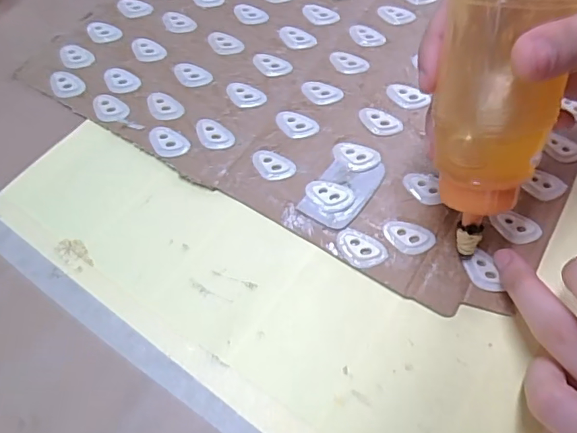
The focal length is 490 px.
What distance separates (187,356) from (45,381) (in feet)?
0.206

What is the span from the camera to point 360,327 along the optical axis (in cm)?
23.3

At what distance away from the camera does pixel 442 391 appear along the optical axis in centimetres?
21.7

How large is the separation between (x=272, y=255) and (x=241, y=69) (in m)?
0.128

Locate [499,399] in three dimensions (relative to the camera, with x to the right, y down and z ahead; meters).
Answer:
(0.093, 0.081, 0.217)

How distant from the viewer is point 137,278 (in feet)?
0.801

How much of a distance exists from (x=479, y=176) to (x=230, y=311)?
0.420 ft

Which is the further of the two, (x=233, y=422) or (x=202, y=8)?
(x=202, y=8)

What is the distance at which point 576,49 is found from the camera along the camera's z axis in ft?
0.564

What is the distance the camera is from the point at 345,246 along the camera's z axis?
24.8 centimetres

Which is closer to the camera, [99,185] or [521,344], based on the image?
[521,344]

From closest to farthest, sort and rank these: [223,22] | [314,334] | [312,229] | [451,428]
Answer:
1. [451,428]
2. [314,334]
3. [312,229]
4. [223,22]

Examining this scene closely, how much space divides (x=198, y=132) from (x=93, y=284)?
0.335ft

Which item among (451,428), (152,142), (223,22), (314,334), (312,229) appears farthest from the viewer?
(223,22)

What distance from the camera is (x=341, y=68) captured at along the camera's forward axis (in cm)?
30.8

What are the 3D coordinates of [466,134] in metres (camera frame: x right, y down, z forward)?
(0.072, -0.033, 0.198)

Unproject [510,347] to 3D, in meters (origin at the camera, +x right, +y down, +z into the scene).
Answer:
(0.103, 0.061, 0.228)

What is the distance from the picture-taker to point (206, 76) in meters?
0.303

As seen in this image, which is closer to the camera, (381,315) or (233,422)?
(233,422)

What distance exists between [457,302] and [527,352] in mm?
37

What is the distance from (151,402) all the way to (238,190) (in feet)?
0.375

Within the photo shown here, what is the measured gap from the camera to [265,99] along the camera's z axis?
29.5 centimetres

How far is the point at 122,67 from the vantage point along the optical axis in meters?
0.309
